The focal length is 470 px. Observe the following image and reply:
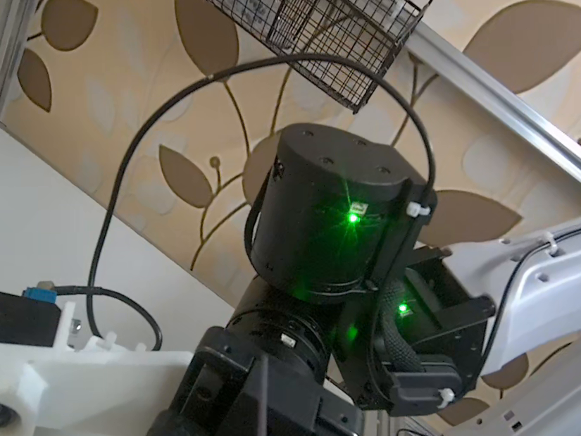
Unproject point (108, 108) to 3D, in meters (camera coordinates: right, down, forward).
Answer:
(-0.286, -0.154, 0.752)

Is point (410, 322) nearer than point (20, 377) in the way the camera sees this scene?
No

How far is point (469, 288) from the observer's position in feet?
0.85

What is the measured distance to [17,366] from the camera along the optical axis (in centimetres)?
15.0

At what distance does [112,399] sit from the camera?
0.552 ft

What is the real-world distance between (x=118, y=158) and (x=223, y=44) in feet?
0.78

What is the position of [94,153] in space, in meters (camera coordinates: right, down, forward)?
(-0.320, -0.094, 0.773)

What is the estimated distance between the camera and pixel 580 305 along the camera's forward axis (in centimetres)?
27.0

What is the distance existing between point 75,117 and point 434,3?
0.54m

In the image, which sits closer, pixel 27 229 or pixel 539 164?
pixel 27 229

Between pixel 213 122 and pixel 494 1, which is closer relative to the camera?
pixel 494 1

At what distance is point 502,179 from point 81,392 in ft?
2.04

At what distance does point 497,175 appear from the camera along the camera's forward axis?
0.66 meters

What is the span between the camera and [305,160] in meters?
0.21

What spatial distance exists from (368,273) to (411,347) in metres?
0.05

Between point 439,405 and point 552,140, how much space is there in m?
0.48

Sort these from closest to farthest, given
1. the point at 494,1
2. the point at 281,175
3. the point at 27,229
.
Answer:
1. the point at 281,175
2. the point at 27,229
3. the point at 494,1

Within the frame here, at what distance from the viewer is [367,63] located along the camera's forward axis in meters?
0.63

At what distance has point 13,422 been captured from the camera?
153 mm

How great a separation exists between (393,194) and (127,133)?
62.8cm

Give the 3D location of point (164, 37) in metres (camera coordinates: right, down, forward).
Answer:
(-0.184, -0.236, 0.713)

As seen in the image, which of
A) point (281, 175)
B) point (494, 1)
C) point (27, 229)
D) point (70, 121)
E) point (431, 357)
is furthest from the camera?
point (70, 121)

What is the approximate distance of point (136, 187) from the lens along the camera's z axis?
0.77 metres
